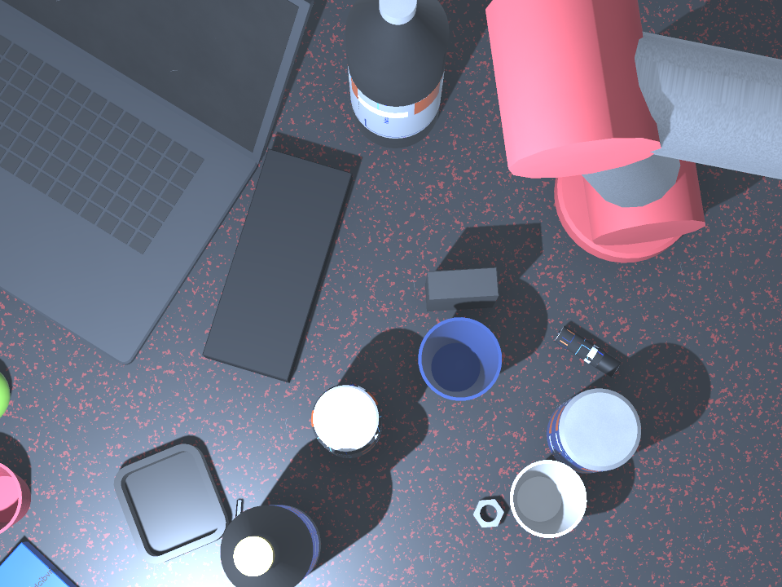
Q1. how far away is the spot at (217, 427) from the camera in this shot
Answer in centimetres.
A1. Roughly 142 cm.

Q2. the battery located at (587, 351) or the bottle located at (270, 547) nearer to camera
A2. The bottle.

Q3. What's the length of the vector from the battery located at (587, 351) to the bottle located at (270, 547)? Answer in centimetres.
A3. Roughly 44 cm.

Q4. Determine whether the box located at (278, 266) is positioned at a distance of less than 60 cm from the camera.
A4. No.

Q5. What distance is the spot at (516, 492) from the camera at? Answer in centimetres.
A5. Roughly 139 cm.

